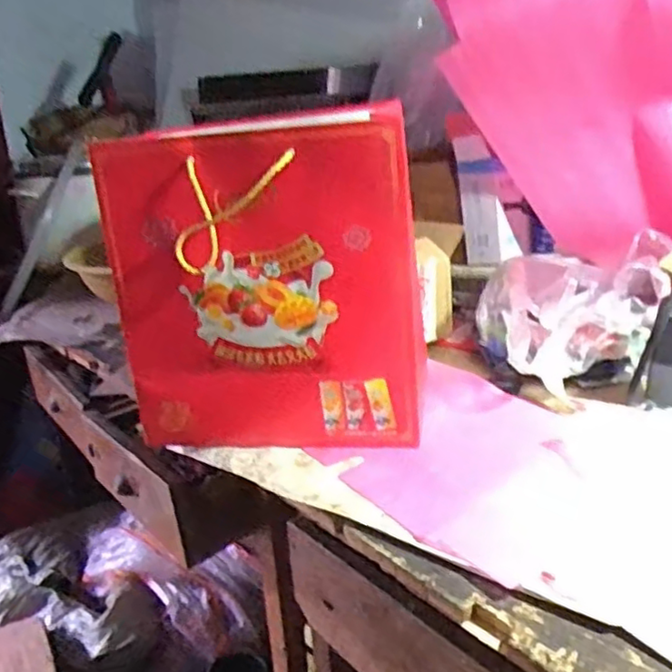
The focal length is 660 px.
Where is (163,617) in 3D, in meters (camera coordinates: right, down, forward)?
(-0.335, 0.549, 1.295)

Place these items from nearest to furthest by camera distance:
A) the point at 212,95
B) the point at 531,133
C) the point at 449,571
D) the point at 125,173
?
1. the point at 449,571
2. the point at 125,173
3. the point at 531,133
4. the point at 212,95

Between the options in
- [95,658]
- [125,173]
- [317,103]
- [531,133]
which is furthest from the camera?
[317,103]

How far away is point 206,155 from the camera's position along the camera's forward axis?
601 mm

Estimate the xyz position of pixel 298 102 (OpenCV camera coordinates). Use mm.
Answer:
(-115, -712, 2023)

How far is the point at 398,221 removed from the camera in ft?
1.989

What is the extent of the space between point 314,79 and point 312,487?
172.2cm

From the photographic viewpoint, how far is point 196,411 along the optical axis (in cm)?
74.5

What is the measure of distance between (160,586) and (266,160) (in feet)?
3.261

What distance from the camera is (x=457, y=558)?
523 mm

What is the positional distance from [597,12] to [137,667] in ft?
4.317

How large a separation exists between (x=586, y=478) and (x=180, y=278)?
1.426 feet

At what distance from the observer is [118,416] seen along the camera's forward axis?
103.3 cm

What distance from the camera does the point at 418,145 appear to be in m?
1.130

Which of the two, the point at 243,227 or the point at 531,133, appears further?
the point at 531,133

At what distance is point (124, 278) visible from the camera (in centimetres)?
68.5

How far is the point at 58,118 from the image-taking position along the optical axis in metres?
1.959

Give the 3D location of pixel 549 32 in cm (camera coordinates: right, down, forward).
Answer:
(24.7, -35.1, 76.8)

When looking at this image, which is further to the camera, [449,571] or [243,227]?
[243,227]

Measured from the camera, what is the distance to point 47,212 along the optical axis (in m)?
1.337

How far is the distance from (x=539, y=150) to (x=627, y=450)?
434 millimetres

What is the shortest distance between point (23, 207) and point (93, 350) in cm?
71.7
